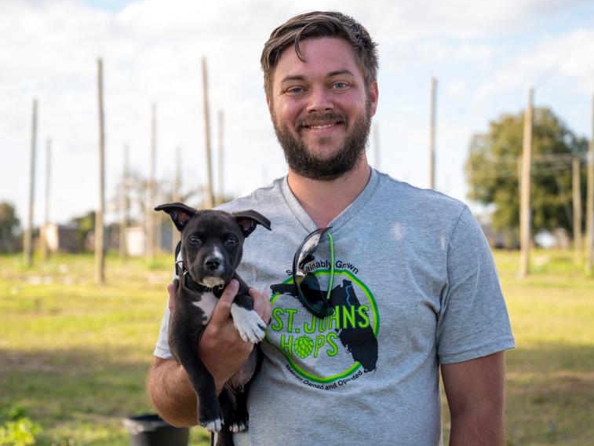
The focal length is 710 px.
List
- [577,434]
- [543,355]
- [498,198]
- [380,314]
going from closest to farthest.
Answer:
[380,314] < [577,434] < [543,355] < [498,198]

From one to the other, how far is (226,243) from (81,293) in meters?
26.9

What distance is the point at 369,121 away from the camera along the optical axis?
3.02 metres

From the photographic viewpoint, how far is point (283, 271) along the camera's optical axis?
2.83 m

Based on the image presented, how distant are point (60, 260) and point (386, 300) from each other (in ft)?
183

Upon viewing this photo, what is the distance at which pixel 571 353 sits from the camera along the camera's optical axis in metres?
15.6

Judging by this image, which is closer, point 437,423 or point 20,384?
point 437,423

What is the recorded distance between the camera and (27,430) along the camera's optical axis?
6547 mm

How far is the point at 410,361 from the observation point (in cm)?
266

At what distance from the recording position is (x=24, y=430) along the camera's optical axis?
6074 millimetres

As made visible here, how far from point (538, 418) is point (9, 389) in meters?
8.47

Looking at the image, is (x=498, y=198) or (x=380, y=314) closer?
(x=380, y=314)

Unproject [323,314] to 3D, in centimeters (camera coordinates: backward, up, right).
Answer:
(-267, -35, 10)

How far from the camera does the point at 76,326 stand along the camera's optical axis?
1938cm

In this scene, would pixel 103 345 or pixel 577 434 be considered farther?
pixel 103 345

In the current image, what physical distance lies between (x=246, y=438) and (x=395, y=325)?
0.76 m

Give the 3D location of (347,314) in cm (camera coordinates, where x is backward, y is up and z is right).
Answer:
(-266, -34, 19)

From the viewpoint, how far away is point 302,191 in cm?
300

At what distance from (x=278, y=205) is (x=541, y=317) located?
20.3 m

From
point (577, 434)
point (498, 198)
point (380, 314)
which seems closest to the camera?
point (380, 314)

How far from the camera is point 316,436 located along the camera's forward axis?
259 centimetres

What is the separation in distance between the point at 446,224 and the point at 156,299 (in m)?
24.8

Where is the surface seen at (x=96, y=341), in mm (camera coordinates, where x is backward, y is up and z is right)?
(-16908, -2828, -4760)
